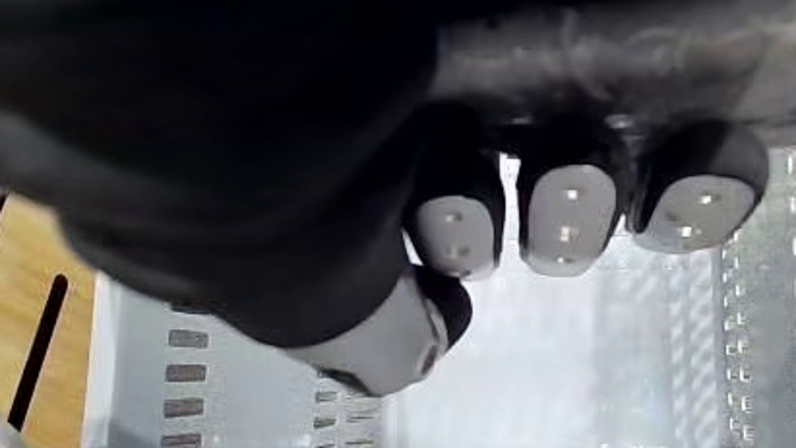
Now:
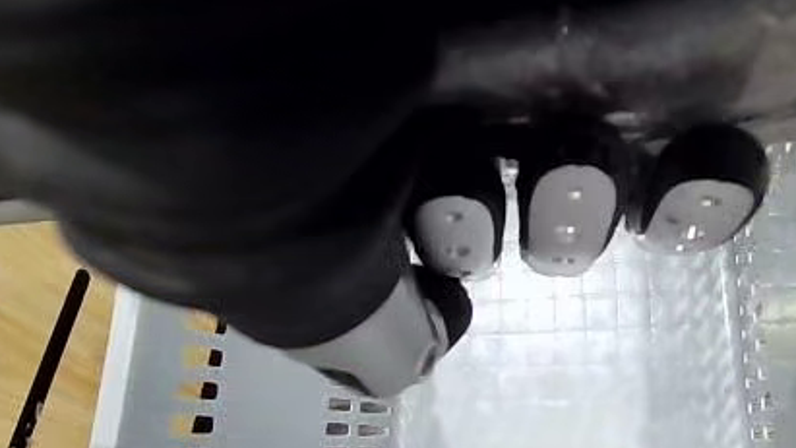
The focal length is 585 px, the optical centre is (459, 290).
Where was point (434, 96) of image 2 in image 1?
on the gripper
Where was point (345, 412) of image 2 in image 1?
hidden
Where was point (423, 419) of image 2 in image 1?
hidden
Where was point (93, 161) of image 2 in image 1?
on the gripper
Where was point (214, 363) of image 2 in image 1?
hidden
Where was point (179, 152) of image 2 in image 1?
on the gripper
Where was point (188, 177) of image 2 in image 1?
on the gripper
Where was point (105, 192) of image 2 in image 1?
on the gripper
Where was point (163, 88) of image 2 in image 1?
on the gripper
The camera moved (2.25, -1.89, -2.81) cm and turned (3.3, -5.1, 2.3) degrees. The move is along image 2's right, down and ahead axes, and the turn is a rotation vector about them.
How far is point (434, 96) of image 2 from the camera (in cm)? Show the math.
Same point in image 1: it moves with the camera, so can't triangulate
Depth ≈ 7.7 cm
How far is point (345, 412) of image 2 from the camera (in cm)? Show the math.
Same point in image 1: hidden, so can't triangulate
Depth ≈ 33.2 cm
